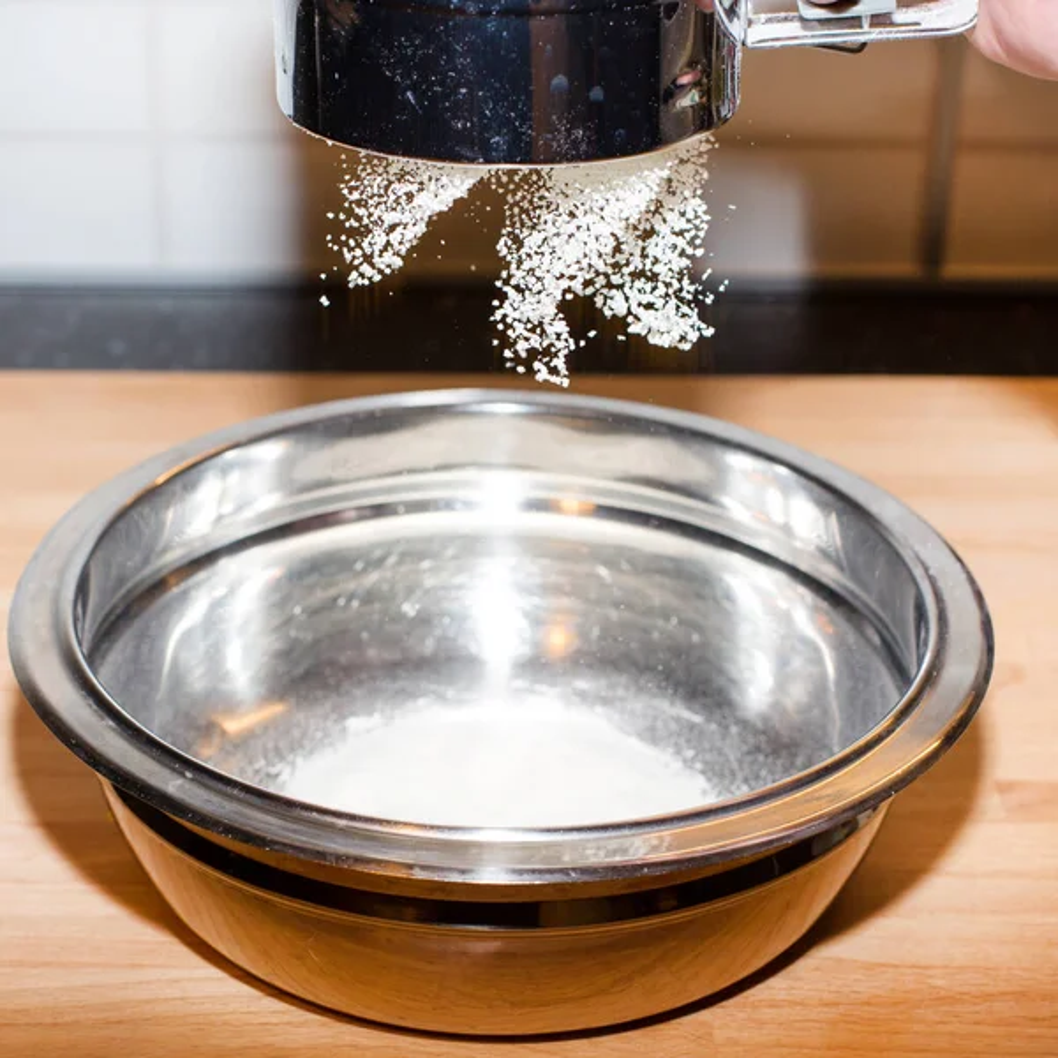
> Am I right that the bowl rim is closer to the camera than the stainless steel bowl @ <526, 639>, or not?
Yep.
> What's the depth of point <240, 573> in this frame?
About 71.6 cm.
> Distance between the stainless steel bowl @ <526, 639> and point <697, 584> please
About 5.6 cm.
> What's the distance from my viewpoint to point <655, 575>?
About 73.7 cm.
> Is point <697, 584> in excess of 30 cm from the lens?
Yep.
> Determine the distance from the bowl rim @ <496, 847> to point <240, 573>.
About 21.4 cm.
